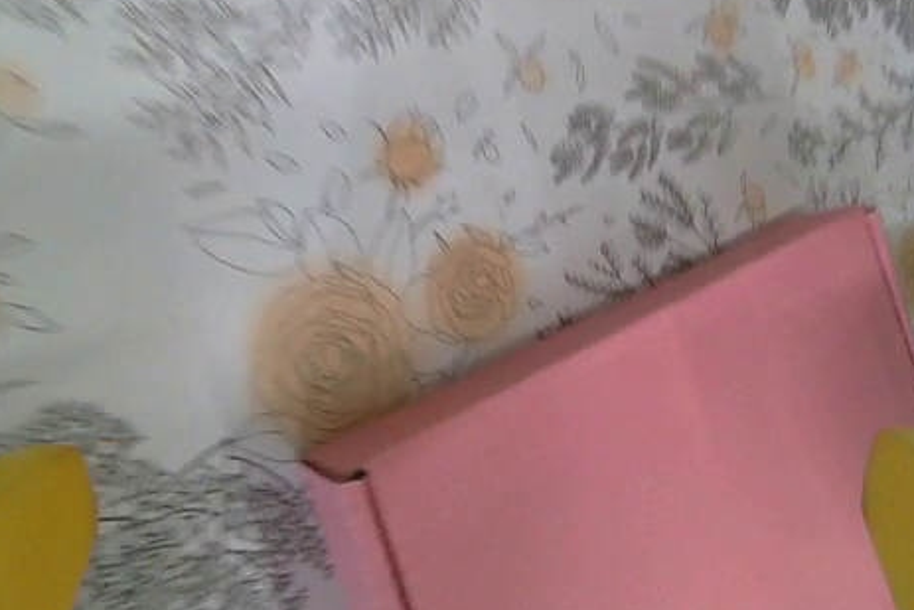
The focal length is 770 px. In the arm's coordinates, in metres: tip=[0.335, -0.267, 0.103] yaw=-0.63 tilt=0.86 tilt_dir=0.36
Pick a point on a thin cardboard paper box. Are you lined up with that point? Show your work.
Thin cardboard paper box: pixel (634, 492)
Going straight down, the gripper lands at: (254, 431)
Error right in the picture ≈ 0.086 m
Error up in the picture ≈ -0.016 m
Picture right, in the arm's axes = (cos(yaw), sin(yaw)) = (cos(-0.63), sin(-0.63)) = (0.808, -0.589)
Picture up, in the arm's axes = (-sin(yaw), cos(yaw)) = (0.589, 0.808)
Move = error right · picture right + error up · picture up = 0.086 · (0.808, -0.589) + (-0.016) · (0.589, 0.808) = (0.060, -0.064) m
New position = tip + move = (0.335, -0.267) + (0.060, -0.064) = (0.395, -0.331) m
Length of the move = √(0.060² + (-0.064)²) = 0.088 m
Lined up (within 0.02 m)? 0.088 ≥ 0.02, so no
